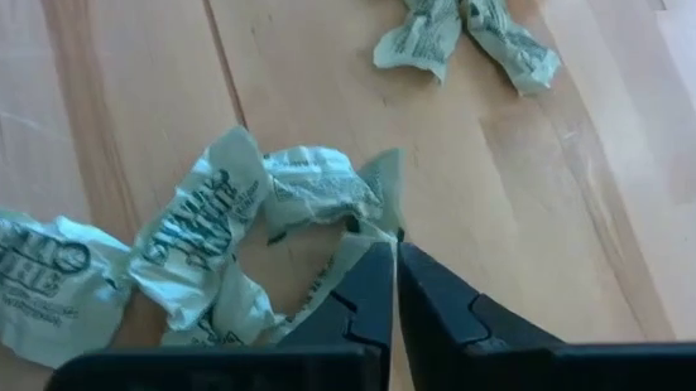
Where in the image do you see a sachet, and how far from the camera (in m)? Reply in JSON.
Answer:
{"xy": [292, 210], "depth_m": 0.115}

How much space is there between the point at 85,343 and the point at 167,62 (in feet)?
0.265

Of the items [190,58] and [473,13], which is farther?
[473,13]

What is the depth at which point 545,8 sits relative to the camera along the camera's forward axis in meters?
0.183

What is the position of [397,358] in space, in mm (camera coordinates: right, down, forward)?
(15, 50, 126)

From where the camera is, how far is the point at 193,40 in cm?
13.0

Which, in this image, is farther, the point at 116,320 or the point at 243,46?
the point at 243,46

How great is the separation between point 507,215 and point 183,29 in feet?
0.416

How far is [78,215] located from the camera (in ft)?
0.361

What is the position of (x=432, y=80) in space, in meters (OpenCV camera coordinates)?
(0.032, -0.044, 0.154)

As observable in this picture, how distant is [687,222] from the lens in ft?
0.587

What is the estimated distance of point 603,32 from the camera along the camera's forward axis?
19.1cm

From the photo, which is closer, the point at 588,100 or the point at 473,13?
the point at 473,13

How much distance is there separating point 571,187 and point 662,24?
0.122 metres

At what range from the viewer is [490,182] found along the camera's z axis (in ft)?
0.497

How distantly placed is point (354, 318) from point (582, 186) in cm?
14.0

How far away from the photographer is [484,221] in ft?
0.482

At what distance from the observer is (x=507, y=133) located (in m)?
0.160
